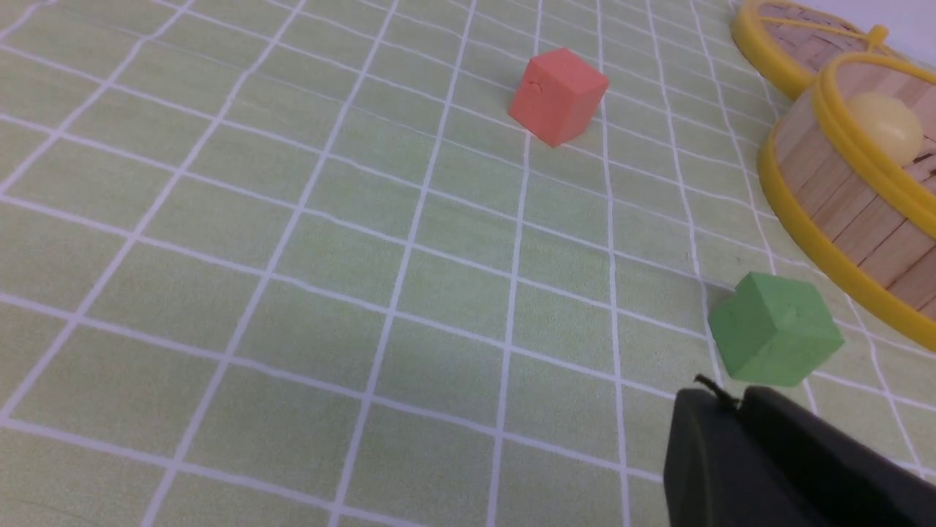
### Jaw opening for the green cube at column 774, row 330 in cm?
about 5.4 cm

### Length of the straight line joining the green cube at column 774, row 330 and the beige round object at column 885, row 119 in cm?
about 21.4 cm

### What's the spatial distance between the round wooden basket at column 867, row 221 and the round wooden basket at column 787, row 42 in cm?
about 26.7 cm

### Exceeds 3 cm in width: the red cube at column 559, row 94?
yes

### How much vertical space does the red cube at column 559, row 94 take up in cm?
about 3.5 cm

